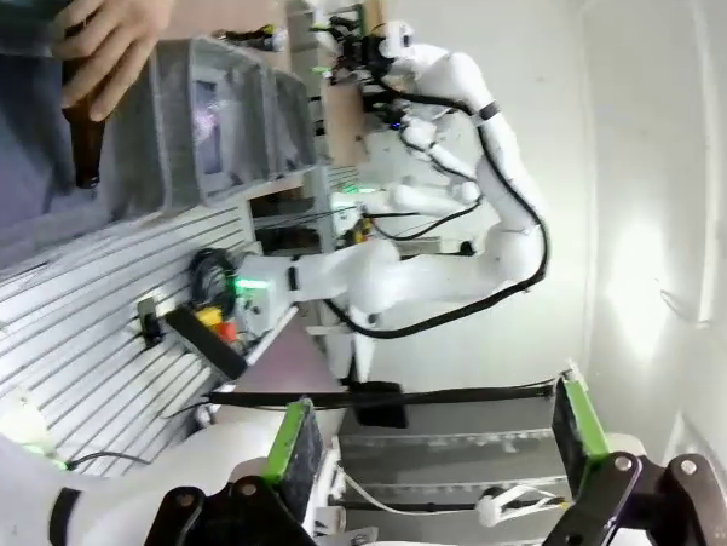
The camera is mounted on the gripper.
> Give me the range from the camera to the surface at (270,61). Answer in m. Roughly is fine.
It's about 0.97 meters away.
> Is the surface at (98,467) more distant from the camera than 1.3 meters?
no
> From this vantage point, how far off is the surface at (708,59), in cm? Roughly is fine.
Approximately 151 centimeters.
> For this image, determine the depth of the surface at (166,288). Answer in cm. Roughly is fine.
About 77 centimeters from the camera.
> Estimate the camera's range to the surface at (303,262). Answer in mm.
The surface at (303,262) sits about 1033 millimeters away.
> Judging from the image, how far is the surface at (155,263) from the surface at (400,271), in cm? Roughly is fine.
roughly 51 centimeters
